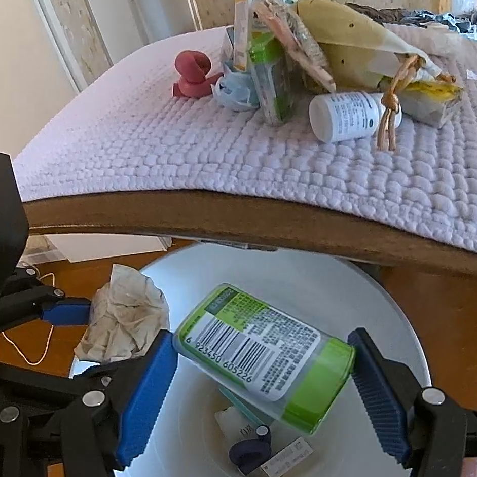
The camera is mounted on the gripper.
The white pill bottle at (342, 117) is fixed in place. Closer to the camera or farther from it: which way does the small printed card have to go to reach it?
closer
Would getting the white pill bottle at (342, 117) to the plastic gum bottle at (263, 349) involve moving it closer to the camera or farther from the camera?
closer
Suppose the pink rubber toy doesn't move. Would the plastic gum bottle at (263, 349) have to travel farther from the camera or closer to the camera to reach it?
farther
